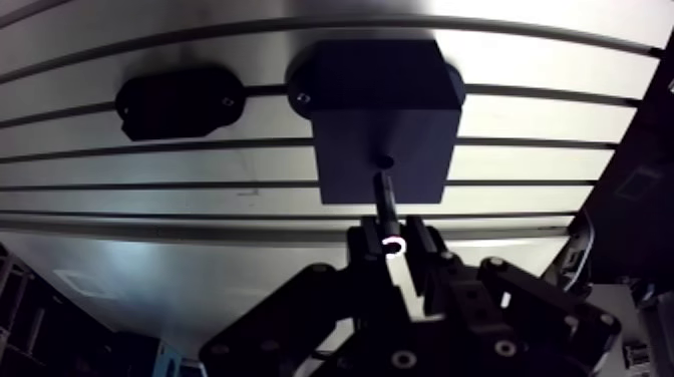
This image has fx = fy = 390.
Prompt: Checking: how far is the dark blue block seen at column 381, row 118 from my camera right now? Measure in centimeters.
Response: 18.4

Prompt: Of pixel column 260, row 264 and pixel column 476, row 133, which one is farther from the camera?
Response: pixel column 260, row 264

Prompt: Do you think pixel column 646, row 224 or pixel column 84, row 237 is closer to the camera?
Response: pixel column 84, row 237

